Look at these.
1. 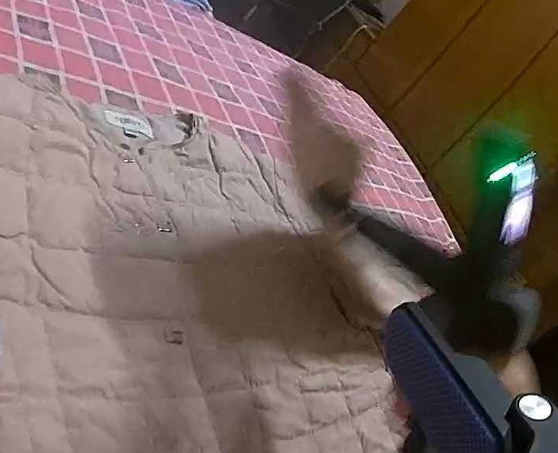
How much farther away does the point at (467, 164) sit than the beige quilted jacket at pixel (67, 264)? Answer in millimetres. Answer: 1513 millimeters
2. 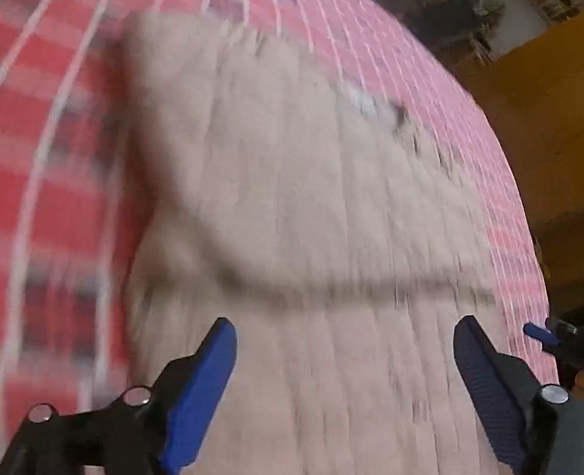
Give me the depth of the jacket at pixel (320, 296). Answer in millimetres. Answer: 237 millimeters
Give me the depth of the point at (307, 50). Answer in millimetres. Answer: 367 millimeters
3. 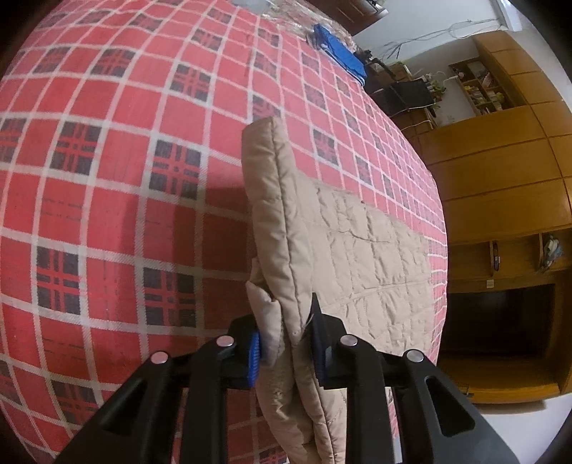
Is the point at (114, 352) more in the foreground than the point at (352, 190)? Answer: Yes
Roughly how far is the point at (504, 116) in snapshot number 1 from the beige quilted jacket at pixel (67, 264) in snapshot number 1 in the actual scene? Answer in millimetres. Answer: 1797 millimeters
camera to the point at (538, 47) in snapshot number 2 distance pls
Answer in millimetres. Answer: 1565 millimeters
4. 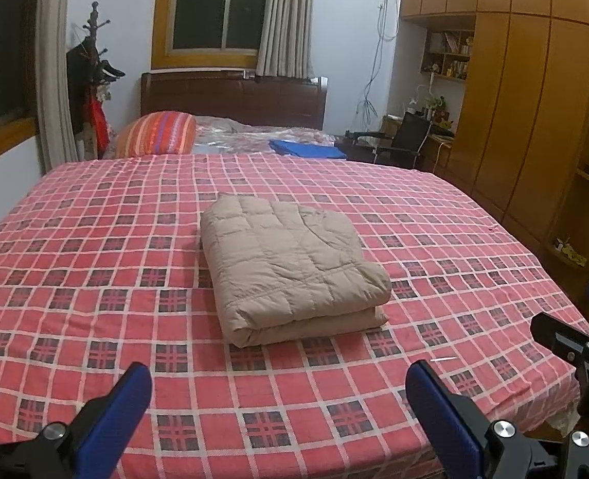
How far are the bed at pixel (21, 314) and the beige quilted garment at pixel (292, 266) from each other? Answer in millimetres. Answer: 414 millimeters
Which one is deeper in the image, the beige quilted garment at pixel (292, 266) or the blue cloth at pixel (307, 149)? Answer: The blue cloth
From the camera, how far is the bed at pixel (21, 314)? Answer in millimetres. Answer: 329 millimeters
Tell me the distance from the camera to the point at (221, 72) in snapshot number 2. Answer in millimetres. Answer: 244 millimeters
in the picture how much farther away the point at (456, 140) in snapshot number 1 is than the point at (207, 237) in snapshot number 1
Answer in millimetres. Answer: 1436 millimeters
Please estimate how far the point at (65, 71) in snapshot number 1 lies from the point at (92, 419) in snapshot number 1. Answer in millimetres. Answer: 366 millimeters
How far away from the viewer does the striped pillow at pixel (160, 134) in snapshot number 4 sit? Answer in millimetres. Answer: 1548 millimeters
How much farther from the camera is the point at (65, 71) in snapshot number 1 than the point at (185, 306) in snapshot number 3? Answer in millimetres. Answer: 305 millimeters
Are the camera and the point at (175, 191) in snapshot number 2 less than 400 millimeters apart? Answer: Yes
